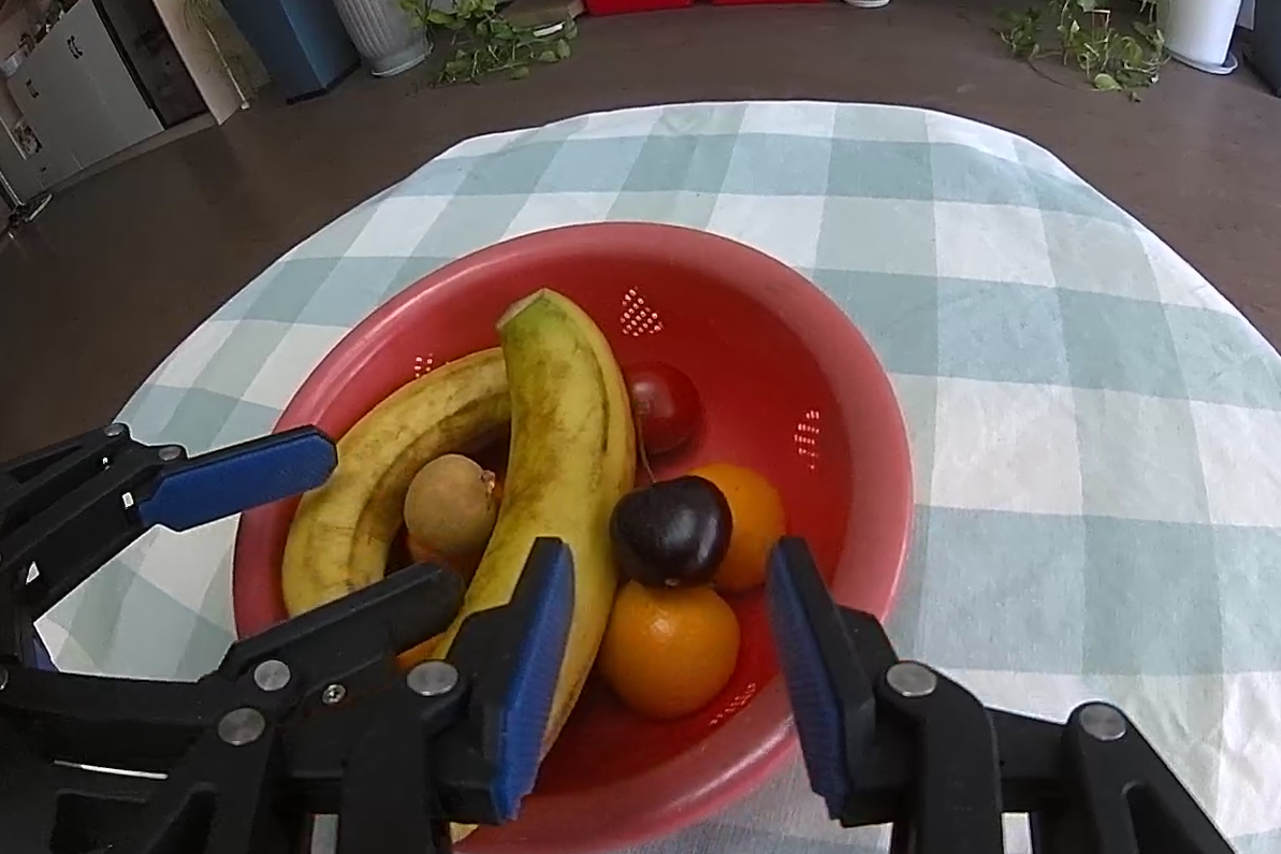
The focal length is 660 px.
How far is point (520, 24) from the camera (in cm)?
175.1
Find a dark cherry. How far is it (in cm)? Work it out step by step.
Position in the image: (672, 531)
Endpoints: (611, 534), (731, 529)
Size in the image = sqrt((731 - 611)**2 + (534 - 529)**2) = 120 px
Real size ~ 2.8 cm
Distance from the camera = focal length * real size / size in the image = 660 * 2.8 / 120 = 15.4 cm
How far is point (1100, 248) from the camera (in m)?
0.245
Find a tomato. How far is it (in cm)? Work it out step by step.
Position in the image: (667, 408)
Endpoints: (658, 364), (678, 458)
Size in the image = sqrt((678 - 658)**2 + (458 - 364)**2) = 96 px
Real size ~ 3.2 cm
Distance from the camera = focal length * real size / size in the image = 660 * 3.2 / 96 = 22.0 cm
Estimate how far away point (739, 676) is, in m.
0.157
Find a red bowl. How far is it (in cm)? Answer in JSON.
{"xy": [839, 331], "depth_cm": 17.2}
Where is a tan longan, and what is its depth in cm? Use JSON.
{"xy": [450, 509], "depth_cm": 16.5}
